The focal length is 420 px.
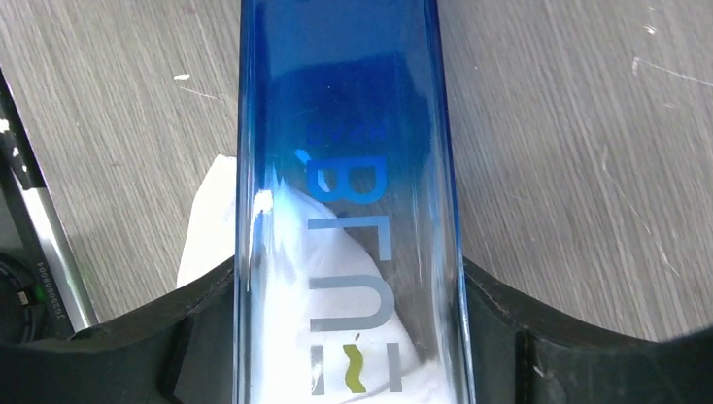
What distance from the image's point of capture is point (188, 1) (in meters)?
0.221

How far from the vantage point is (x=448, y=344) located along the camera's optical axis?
9.8 cm

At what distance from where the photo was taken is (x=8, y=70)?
0.231 m

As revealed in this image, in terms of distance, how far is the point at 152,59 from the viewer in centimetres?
22.5

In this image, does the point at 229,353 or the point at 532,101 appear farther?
the point at 532,101

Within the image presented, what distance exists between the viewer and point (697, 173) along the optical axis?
20.9 cm

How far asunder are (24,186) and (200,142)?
0.349 feet

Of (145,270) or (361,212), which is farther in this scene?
(145,270)

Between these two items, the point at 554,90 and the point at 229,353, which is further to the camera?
the point at 554,90

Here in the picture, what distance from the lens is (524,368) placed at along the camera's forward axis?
2.91 inches

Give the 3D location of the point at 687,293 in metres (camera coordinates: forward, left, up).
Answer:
(0.214, -0.171, -0.048)

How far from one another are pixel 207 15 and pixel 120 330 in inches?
7.56

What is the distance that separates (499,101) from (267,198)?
0.499 feet

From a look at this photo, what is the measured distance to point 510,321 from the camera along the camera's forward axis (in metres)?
0.083

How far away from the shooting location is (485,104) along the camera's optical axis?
214 mm

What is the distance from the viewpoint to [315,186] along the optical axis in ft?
0.350

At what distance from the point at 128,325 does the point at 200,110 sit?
16.7 centimetres

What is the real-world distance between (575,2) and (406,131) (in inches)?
6.26

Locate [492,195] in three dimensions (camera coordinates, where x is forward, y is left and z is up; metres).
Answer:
(0.218, -0.071, 0.003)

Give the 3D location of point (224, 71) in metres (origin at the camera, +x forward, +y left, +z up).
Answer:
(0.223, 0.070, 0.069)
